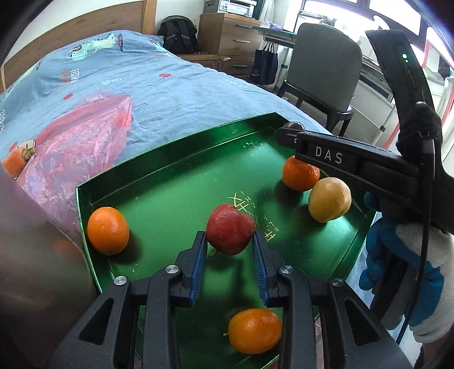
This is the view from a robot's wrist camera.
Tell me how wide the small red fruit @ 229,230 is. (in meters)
0.030 meters
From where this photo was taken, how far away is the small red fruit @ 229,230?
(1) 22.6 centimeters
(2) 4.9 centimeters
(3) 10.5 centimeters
(3) 10.5 centimeters
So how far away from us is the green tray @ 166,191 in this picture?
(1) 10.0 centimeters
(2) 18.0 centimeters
(2) 18.0 centimeters
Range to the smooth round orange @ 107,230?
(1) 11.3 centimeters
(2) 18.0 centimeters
(1) 11.3 centimeters
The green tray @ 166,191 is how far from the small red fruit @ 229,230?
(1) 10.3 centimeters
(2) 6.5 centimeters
(1) 10.3 centimeters
